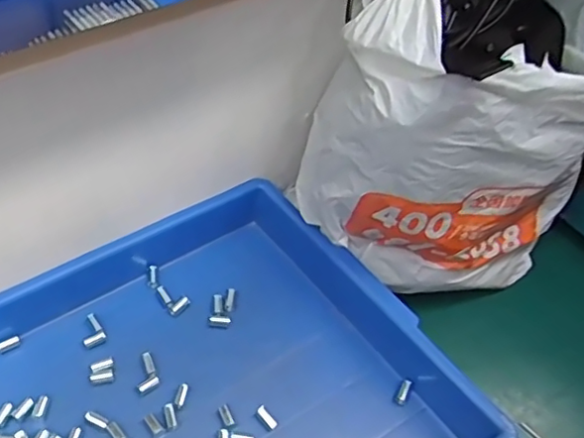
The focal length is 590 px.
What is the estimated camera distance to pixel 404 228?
442mm

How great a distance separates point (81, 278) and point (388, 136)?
0.887ft

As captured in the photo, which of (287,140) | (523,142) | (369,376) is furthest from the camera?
(287,140)

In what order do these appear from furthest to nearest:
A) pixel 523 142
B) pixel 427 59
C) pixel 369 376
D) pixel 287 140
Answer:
pixel 287 140
pixel 369 376
pixel 523 142
pixel 427 59

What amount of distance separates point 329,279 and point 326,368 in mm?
72

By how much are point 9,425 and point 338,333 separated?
10.40 inches

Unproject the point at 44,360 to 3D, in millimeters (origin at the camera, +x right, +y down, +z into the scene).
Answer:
(-188, 107, 415)

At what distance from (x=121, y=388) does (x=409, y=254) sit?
0.811 ft

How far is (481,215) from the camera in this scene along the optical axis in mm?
447

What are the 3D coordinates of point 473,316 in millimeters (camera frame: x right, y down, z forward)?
(149, 84, 519)

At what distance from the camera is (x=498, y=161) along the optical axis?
41.2 cm

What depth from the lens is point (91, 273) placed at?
47.7cm

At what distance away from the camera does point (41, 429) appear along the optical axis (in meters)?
0.378

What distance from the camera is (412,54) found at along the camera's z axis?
37.0cm

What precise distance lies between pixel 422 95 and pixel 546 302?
10.35 inches

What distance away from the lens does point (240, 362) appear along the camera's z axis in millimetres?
444

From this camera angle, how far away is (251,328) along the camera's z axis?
46.8 cm

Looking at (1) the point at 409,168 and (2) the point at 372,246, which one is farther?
(2) the point at 372,246

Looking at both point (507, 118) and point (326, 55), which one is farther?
point (326, 55)

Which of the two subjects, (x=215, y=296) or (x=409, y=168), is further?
(x=215, y=296)

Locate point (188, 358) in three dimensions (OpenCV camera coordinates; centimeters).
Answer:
(-7.9, 10.7, 43.4)

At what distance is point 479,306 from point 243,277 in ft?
0.664

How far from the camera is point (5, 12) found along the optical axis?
22.52 inches
